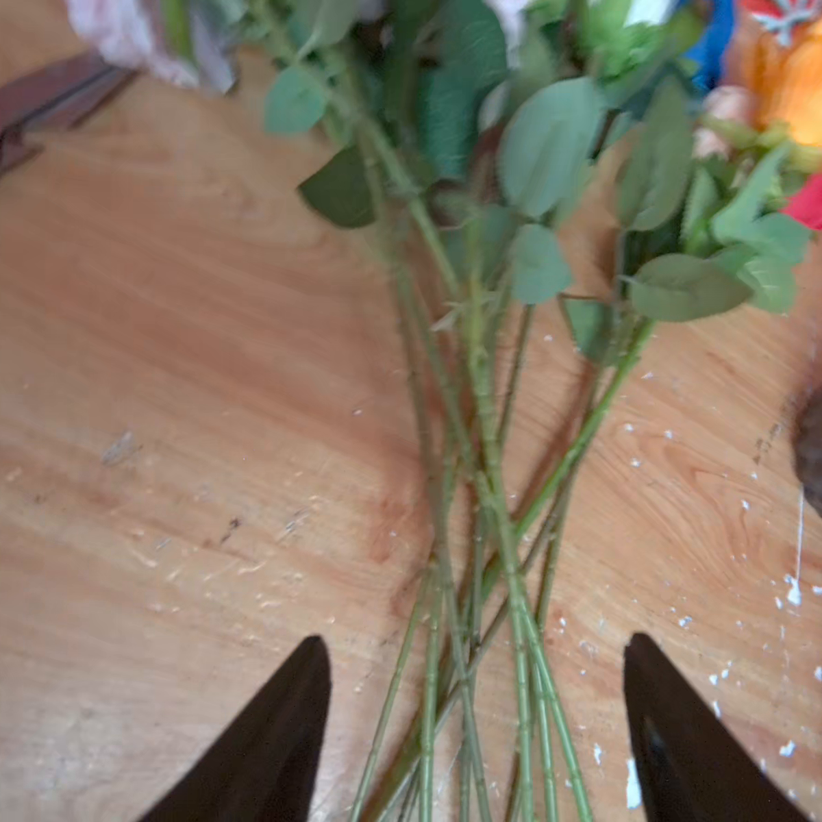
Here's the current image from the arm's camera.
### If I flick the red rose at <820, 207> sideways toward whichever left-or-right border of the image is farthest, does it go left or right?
Left.

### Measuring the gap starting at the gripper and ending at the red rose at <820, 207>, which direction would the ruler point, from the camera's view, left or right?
Right.

